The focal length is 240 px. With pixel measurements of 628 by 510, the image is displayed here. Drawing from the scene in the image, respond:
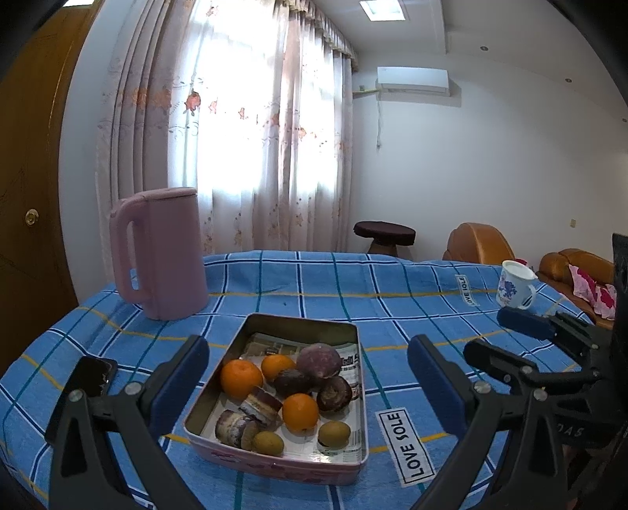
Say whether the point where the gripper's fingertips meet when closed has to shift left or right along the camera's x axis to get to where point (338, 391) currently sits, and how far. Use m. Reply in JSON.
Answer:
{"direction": "right", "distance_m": 0.031}

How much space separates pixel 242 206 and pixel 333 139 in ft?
4.29

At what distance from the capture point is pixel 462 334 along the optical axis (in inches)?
13.51

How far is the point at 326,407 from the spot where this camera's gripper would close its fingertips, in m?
0.13

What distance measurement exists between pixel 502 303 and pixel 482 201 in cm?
223.2

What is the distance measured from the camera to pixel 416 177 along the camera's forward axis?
226.0 cm

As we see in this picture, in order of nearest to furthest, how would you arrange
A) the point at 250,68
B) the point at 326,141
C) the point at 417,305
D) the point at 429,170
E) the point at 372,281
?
the point at 417,305 < the point at 372,281 < the point at 250,68 < the point at 326,141 < the point at 429,170

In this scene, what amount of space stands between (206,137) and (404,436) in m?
1.23

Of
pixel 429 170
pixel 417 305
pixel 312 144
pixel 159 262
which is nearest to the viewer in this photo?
pixel 159 262

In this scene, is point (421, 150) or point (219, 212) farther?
point (421, 150)

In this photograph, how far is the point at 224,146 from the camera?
3.557ft

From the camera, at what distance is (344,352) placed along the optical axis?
0.30 metres

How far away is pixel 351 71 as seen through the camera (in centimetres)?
210.3

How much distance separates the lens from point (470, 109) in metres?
1.70

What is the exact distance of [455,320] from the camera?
1.262ft

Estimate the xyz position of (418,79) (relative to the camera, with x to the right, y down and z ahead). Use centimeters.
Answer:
(116.6, -197.1, 172.1)

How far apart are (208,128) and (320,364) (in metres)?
1.14

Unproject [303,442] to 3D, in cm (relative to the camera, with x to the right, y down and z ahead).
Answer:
(-0.4, 16.4, 18.3)

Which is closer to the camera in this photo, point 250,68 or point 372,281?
point 372,281

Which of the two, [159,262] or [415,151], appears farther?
[415,151]

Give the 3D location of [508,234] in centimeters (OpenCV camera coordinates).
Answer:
(219.3, -36.5, 191.6)

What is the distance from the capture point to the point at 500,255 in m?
1.09

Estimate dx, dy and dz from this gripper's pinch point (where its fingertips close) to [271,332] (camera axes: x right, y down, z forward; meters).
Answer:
(-0.050, 0.056, 0.197)

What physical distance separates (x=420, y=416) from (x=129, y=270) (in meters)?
0.42

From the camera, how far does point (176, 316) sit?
35.9 cm

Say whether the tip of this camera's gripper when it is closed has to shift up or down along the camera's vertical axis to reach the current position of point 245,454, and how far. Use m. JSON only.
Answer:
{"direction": "down", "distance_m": 0.101}

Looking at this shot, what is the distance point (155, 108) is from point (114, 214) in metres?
0.81
